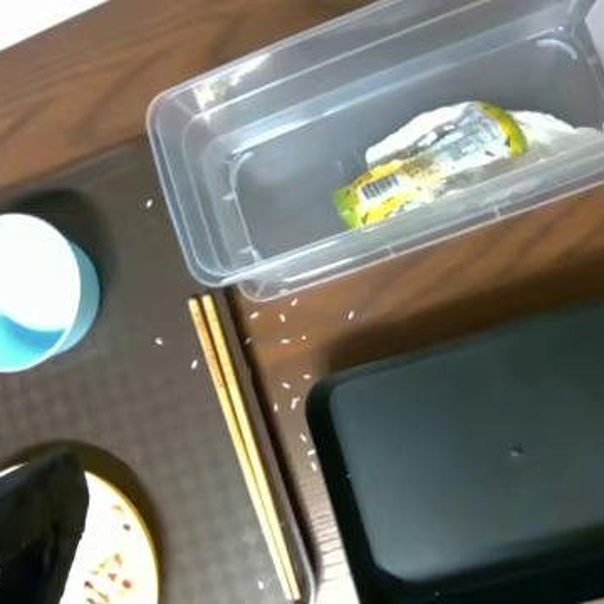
In gripper-forward terms, how far away is the black tray at (480,433) from the tips?
Answer: 249 millimeters in the pointing direction.
Please say if the black tray at (480,433) is on the left or right of the tool.
Answer: Right, that's it.
